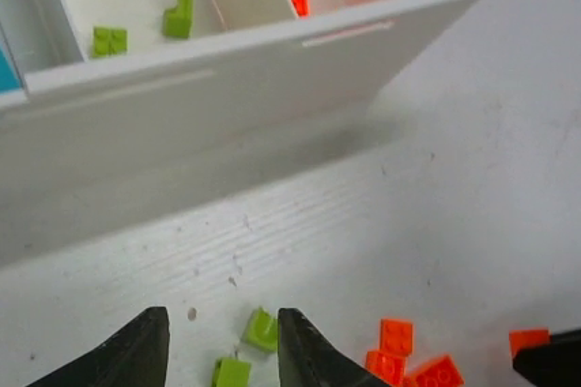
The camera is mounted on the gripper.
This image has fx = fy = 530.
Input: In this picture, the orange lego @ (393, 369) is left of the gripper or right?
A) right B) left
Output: A
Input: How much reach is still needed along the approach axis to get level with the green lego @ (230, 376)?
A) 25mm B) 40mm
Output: A
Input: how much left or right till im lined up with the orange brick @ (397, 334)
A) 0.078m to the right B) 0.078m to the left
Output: A
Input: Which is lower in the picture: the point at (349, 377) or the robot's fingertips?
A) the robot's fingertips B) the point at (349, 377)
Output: B
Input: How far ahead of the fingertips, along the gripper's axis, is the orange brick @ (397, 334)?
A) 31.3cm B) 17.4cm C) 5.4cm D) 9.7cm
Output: C
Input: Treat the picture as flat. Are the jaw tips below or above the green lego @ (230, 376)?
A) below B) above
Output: B
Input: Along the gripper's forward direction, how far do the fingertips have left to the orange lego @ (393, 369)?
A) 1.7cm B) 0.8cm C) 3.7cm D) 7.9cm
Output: C
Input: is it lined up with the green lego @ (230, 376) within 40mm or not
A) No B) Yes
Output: A
